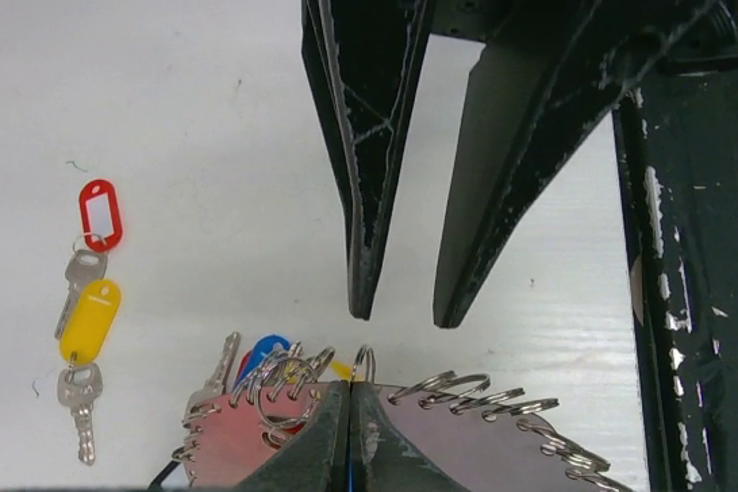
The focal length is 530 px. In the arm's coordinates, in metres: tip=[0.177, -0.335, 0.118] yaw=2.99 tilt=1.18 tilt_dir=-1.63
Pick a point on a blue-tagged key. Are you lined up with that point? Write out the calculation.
Blue-tagged key: pixel (271, 343)
Going straight down, the gripper lands at: (398, 425)
Offset right in the image: about -0.063 m
Offset up in the image: about 0.041 m
Image right, in the arm's axes = (cos(yaw), sin(yaw)) = (cos(2.99), sin(2.99)) = (-0.989, 0.151)
Image up, in the arm's axes = (-sin(yaw), cos(yaw)) = (-0.151, -0.989)
Move = offset right * image right + offset up * image up = -0.063 * (-0.989, 0.151) + 0.041 * (-0.151, -0.989) = (0.056, -0.050) m
Goal = tip + move = (0.177, -0.335) + (0.056, -0.050) = (0.233, -0.385) m
Distance to move = sqrt(0.056^2 + (-0.050)^2) = 0.075 m
Lined up (within 0.02 m)? 0.075 >= 0.02, so no
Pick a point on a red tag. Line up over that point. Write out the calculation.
Red tag: pixel (99, 206)
Going straight down, the gripper lands at: (398, 425)
Offset right in the image: about -0.172 m
Offset up in the image: about 0.130 m
Image right, in the arm's axes = (cos(yaw), sin(yaw)) = (cos(2.99), sin(2.99)) = (-0.989, 0.151)
Image up, in the arm's axes = (-sin(yaw), cos(yaw)) = (-0.151, -0.989)
Move = offset right * image right + offset up * image up = -0.172 * (-0.989, 0.151) + 0.130 * (-0.151, -0.989) = (0.150, -0.155) m
Goal = tip + move = (0.177, -0.335) + (0.150, -0.155) = (0.327, -0.490) m
Distance to move = sqrt(0.150^2 + (-0.155)^2) = 0.216 m
Lined up already (within 0.02 m)? 0.216 >= 0.02, so no
